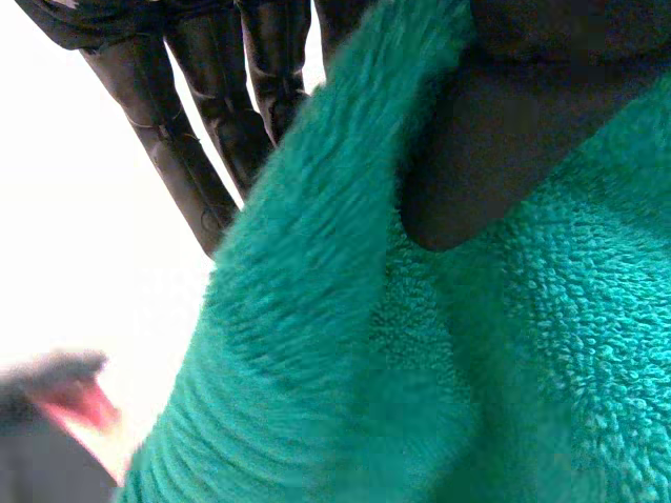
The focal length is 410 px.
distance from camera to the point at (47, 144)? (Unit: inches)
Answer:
about 19.5 inches
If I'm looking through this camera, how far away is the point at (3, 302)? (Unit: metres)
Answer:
about 0.491 metres
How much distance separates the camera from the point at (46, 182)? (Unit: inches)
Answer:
about 19.6 inches
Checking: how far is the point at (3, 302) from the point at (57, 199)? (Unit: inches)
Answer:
about 5.4 inches
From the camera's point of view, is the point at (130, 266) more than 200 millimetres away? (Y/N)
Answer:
Y
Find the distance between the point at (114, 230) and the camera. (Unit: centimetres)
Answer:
about 53.1 centimetres
